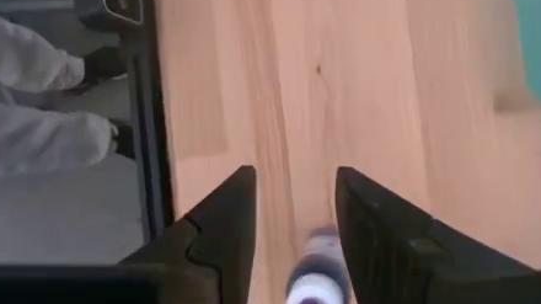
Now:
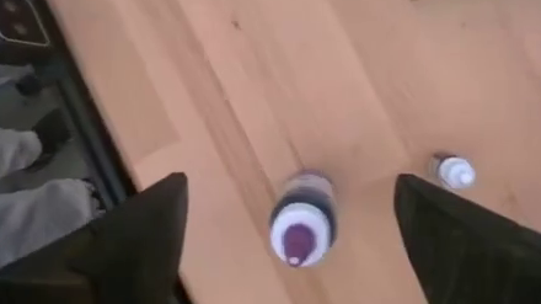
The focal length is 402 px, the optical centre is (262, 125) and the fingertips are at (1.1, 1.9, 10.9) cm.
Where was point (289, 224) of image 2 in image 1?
[308, 298]
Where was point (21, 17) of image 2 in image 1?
out of view
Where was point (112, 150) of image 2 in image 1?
[161, 135]
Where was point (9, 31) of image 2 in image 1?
[113, 2]
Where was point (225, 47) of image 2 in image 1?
[301, 86]
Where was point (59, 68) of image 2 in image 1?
[141, 46]
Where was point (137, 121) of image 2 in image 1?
[194, 120]
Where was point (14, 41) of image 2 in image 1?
[114, 14]
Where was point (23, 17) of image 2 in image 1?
out of view
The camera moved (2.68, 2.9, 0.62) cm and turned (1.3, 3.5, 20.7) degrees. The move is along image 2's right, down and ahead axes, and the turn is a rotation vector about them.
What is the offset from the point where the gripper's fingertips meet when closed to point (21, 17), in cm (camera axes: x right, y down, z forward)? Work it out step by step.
Same point in image 1: out of view, so can't triangulate
Depth ≈ 28.2 cm
Right of the camera ≈ -17.1 cm
Down from the camera ≈ -7.6 cm
Offset = (right, down, depth) - fingertips = (-17.1, -7.6, 28.2) - (1.1, 1.9, 10.9) = (-18.2, -9.5, 17.3) cm
Between the fingers? no
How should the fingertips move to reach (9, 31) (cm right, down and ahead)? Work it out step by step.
Same point in image 1: (113, 2)
Lens distortion: small
Corrected for the turn = (113, 2) rotated by (-1.3, -3.5, -20.7) degrees = (52, 75)
Shift in y = 75 - 31 = 44 px
Pixels from centre = 75 - 125 = -50 px
Depth = (focal length * move down - pixels from centre * move ahead) / shift = (402 * 2.9 - (-50) * 0.62) / 44 = (1165.8 - (-31)) / 44 = 1196.8 / 44 = 27.2 cm
Right of the camera ≈ -17.3 cm
Down from the camera ≈ -6.4 cm
Offset = (right, down, depth) - fingertips = (-17.3, -6.4, 27.2) - (1.1, 1.9, 10.9) = (-18.4, -8.3, 16.3) cm
Between the fingers? no
